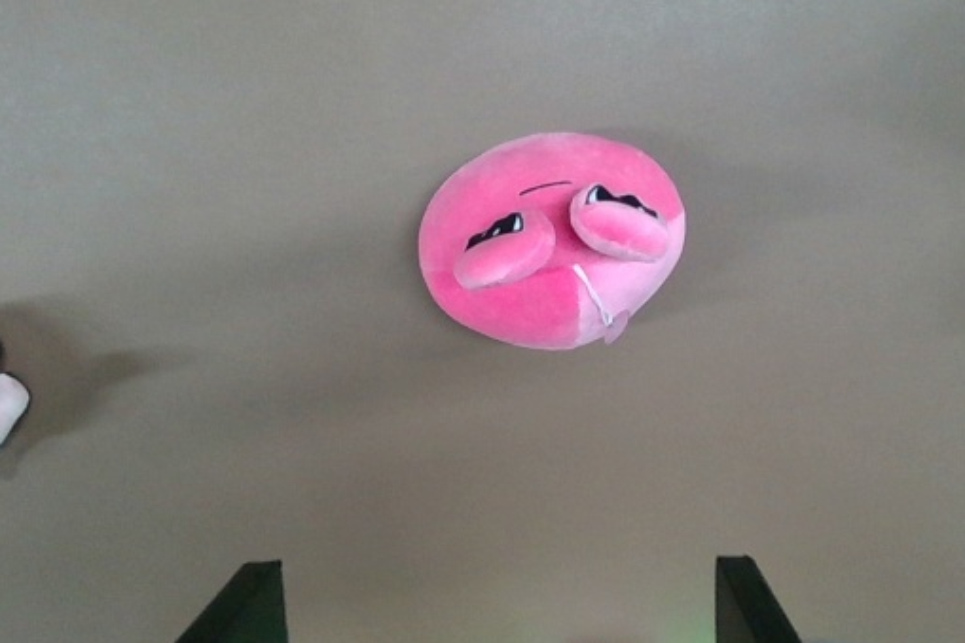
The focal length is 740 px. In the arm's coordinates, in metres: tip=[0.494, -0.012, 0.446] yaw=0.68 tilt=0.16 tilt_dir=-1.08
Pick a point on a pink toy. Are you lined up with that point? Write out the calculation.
Pink toy: at (548, 238)
Spot straight below the gripper: (540, 274)
Gap right in the image ≈ 0.006 m
Gap up in the image ≈ 0.028 m
Image right, in the arm's axes = (cos(yaw), sin(yaw)) = (cos(0.68), sin(0.68)) = (0.778, 0.629)
Image up, in the arm's axes = (-sin(yaw), cos(yaw)) = (-0.629, 0.778)
Move = gap right · image right + gap up · image up = 0.006 · (0.778, 0.629) + 0.028 · (-0.629, 0.778) = (-0.013, 0.026) m
New position = tip + move = (0.494, -0.012) + (-0.013, 0.026) = (0.481, 0.014) m
Distance to move = √((-0.013)² + 0.026²) = 0.029 m
Lined up (within 0.02 m)? 0.029 ≥ 0.02, so no
